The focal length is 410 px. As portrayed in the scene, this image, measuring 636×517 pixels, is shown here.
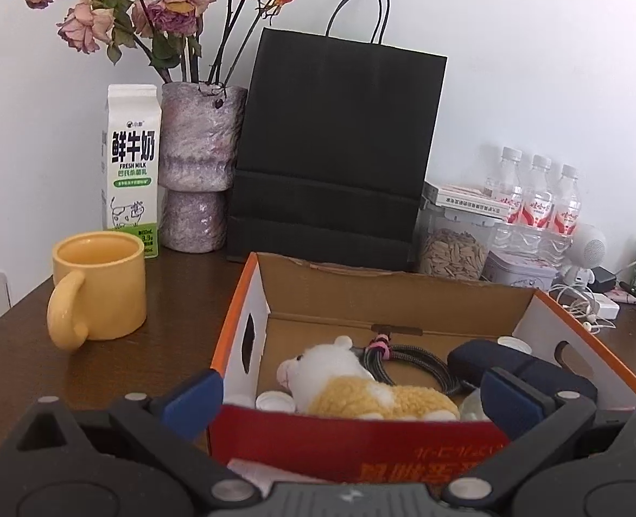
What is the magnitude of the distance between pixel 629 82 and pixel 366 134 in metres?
0.566

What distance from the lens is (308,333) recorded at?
408mm

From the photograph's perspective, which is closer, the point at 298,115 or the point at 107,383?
the point at 107,383

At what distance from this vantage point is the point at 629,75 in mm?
554

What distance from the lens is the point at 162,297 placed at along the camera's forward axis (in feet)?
1.425

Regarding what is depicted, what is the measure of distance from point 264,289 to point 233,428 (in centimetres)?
22.7

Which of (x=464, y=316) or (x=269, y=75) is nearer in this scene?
(x=464, y=316)

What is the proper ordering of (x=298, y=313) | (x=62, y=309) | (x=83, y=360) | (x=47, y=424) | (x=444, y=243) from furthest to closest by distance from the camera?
(x=444, y=243) → (x=298, y=313) → (x=83, y=360) → (x=62, y=309) → (x=47, y=424)

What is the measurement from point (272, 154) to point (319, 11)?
0.258 metres

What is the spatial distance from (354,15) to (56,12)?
0.559m

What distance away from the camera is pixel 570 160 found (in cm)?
61.8

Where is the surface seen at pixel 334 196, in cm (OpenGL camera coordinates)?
(2.2, 8.3, -54.0)

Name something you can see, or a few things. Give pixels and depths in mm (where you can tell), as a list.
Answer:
- open cardboard box [355, 439]: 200 mm
- navy case [522, 370]
- yellow mug [100, 283]: 317 mm
- coiled dark cable [409, 360]

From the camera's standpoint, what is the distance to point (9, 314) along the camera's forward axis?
0.339 m

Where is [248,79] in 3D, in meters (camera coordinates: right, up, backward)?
(-0.110, 0.276, -0.578)

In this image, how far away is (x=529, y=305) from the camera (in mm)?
430

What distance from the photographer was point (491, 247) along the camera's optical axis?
1.990ft

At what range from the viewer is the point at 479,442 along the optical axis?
0.207m
